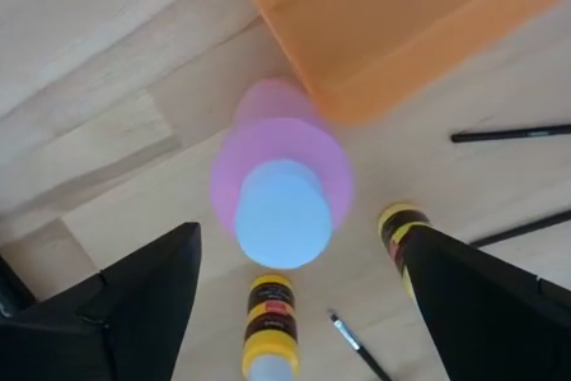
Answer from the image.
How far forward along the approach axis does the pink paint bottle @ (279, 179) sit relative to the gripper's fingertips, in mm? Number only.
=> 8
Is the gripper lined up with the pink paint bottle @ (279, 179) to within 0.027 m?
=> Yes.
